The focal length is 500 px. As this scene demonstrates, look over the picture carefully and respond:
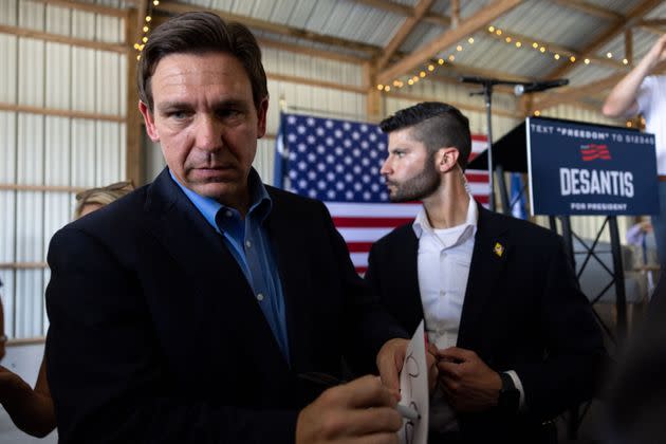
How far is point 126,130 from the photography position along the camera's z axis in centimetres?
784

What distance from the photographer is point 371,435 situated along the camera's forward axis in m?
0.75

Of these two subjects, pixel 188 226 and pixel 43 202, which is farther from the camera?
pixel 43 202

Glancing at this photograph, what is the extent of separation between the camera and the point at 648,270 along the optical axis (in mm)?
7227

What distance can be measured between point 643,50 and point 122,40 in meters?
10.4

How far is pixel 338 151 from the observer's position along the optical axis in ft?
18.9

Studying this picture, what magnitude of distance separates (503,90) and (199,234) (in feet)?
37.8

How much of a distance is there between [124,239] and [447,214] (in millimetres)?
1433

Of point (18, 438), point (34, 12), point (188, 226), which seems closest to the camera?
point (188, 226)

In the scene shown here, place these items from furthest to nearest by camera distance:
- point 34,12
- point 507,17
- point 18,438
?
point 507,17, point 34,12, point 18,438

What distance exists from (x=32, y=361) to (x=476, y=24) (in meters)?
7.93

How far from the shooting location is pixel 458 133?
90.3 inches

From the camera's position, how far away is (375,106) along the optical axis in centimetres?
982

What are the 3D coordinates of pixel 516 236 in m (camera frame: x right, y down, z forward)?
(0.65, 0.05, 1.79)

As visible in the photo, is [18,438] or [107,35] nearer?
[18,438]

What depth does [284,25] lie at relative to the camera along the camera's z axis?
28.7ft

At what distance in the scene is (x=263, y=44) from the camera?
887cm

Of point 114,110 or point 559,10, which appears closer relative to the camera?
point 114,110

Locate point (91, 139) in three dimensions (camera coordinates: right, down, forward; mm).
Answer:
(-3705, -1273, 7699)

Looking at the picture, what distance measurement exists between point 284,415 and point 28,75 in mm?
8174

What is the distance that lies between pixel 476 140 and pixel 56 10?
6405 millimetres

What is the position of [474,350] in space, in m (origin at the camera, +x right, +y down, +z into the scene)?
(0.46, 0.42, 1.64)

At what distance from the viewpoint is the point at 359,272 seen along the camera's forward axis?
535 cm
